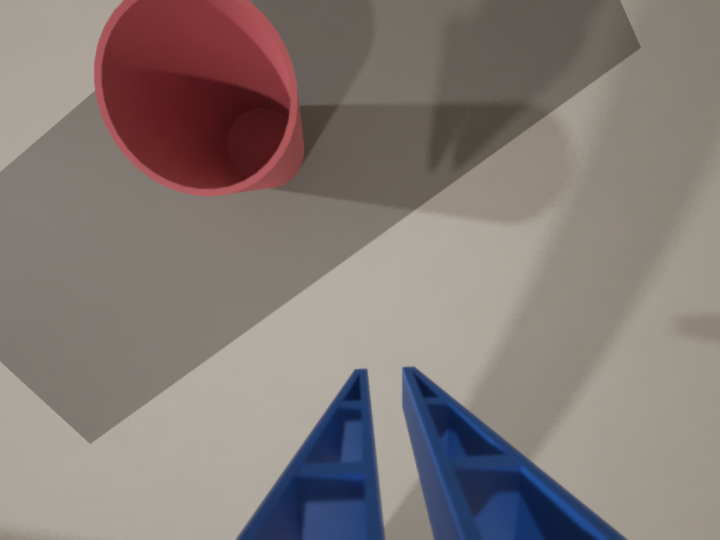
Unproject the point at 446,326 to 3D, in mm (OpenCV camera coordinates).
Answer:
(75, 49, 244)

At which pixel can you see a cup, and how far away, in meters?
(200, 95), 0.166 meters

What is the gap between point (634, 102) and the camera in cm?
21.5

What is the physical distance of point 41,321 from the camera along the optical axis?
231 millimetres

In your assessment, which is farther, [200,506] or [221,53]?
[200,506]

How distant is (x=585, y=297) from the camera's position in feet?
0.799

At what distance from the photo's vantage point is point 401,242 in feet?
0.752

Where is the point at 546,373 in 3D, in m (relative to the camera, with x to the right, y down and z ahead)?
(0.170, 0.095, 0.256)

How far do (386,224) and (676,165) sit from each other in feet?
0.778

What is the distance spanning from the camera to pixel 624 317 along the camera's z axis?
24.8cm

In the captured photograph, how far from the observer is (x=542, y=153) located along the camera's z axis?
22.0 centimetres

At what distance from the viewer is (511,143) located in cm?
21.7

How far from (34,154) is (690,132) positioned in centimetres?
50.1

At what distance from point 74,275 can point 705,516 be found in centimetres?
64.7

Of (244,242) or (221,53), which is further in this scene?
(244,242)

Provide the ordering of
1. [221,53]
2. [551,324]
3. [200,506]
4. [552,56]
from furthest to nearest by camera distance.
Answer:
[200,506], [551,324], [552,56], [221,53]

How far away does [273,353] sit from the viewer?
0.244 meters

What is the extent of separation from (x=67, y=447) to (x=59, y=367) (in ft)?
0.260
